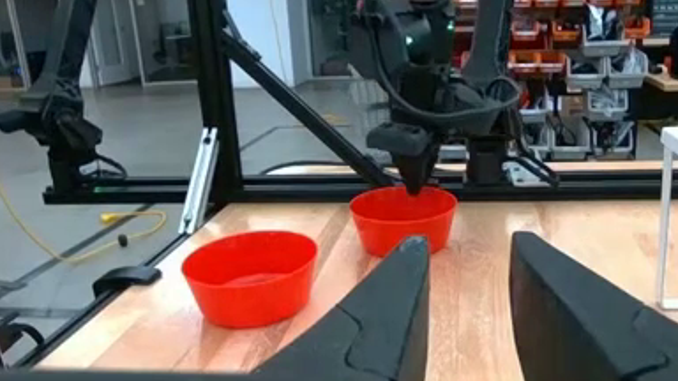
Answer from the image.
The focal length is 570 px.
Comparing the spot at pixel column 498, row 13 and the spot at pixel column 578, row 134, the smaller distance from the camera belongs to the spot at pixel column 498, row 13.
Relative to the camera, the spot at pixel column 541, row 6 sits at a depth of 202 cm.
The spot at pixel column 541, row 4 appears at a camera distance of 202 cm.
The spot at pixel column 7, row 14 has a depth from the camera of 441 cm.
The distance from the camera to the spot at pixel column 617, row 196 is 72 cm.
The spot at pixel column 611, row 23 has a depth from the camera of 198 cm.
